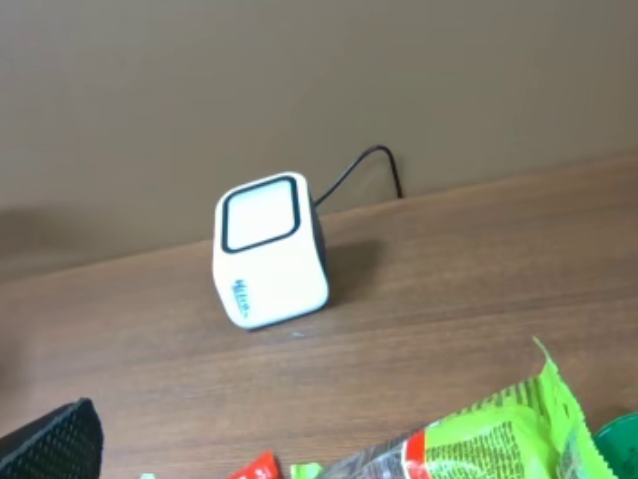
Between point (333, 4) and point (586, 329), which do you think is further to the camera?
point (333, 4)

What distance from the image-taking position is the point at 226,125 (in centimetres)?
64.4

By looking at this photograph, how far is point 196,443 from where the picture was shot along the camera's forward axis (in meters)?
0.407

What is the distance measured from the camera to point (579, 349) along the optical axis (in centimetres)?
35.0

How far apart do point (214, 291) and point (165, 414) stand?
167 millimetres

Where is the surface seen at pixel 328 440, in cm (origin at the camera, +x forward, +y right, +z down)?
(36.5, 0.7, 12.3)

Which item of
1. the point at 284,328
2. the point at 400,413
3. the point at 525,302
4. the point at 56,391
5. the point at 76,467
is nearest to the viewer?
the point at 76,467

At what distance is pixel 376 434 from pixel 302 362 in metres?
0.105

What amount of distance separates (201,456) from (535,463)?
251mm

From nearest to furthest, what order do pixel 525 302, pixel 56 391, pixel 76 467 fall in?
pixel 76 467, pixel 525 302, pixel 56 391

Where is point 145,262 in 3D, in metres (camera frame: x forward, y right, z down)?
(0.729, -0.204, 0.027)

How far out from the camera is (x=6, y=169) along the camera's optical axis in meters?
0.746

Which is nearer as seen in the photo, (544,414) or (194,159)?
(544,414)

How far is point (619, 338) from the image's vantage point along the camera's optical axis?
0.345 metres

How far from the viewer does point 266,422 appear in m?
0.399

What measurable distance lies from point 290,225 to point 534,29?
11.27 inches

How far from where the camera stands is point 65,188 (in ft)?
2.430

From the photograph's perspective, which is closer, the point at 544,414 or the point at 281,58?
the point at 544,414

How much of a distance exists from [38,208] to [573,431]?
2.376 feet

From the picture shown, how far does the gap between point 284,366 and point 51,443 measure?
1.198ft

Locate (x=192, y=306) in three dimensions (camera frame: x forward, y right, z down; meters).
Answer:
(0.587, -0.120, 0.064)

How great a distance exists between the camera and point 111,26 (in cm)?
61.5

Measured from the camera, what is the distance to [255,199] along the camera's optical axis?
536 mm
